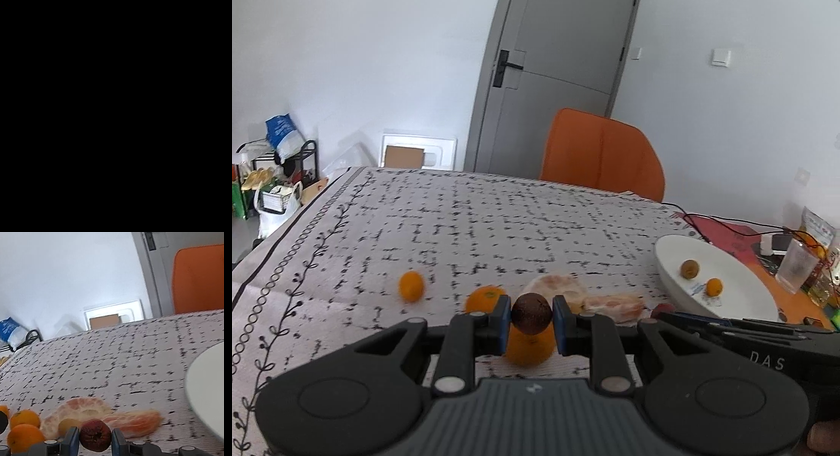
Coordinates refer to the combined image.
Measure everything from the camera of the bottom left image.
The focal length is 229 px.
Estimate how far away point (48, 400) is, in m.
0.330
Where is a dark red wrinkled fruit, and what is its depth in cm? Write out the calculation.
Location: (95, 435)
Opposite edges: (93, 451), (97, 419)
Apparent size = sqrt((97 - 93)**2 + (451 - 419)**2) = 32 px
Real size ~ 1.9 cm
Distance = focal length * real size / apparent size = 229 * 1.9 / 32 = 13.6 cm
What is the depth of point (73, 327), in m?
1.917
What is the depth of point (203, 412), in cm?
17.7
